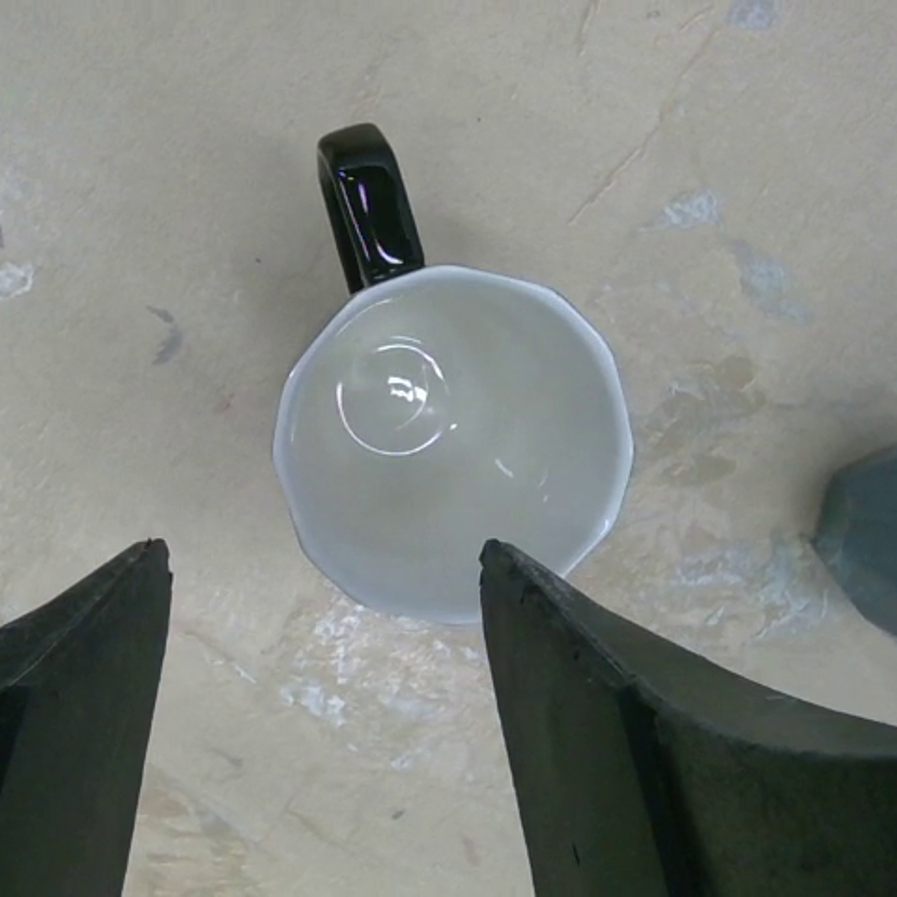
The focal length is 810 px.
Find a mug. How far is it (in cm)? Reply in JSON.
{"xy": [451, 440], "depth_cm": 30.0}
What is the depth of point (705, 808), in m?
0.064
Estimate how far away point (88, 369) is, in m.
0.288
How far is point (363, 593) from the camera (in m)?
0.191
